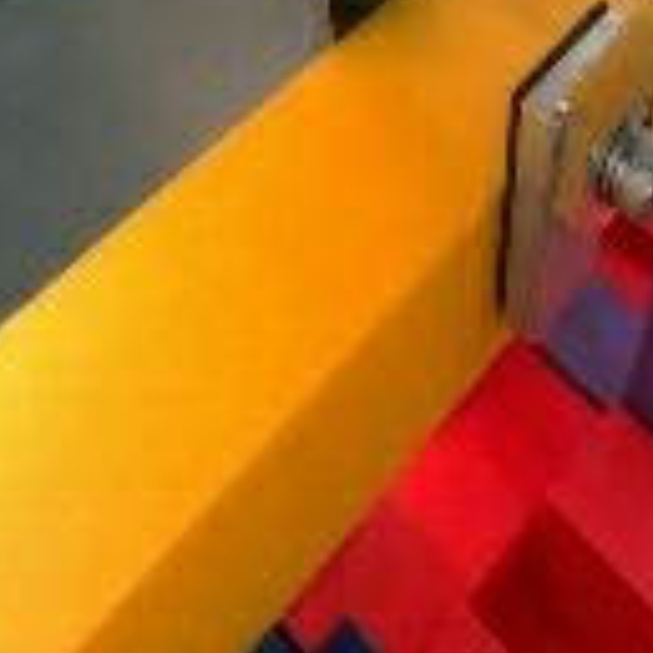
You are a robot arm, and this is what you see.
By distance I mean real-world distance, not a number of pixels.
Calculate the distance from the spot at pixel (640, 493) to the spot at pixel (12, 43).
Best guess: 338 mm.
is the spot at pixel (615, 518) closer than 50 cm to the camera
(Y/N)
Y
